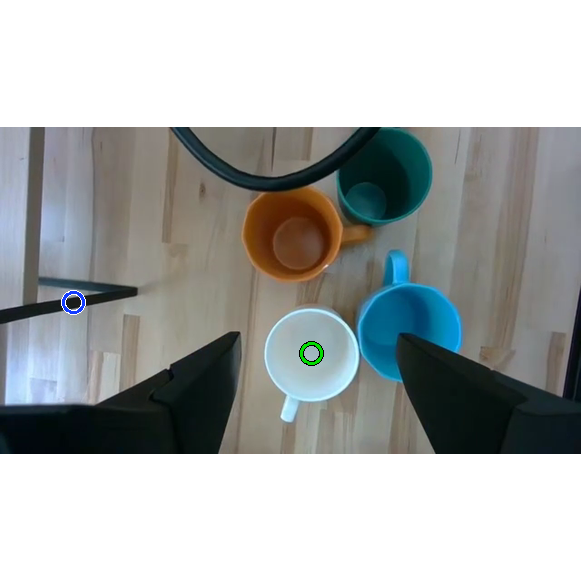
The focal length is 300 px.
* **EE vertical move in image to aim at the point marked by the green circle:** down
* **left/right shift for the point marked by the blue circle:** 22 cm left
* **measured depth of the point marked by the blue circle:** 27 cm
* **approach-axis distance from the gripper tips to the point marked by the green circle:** 19 cm
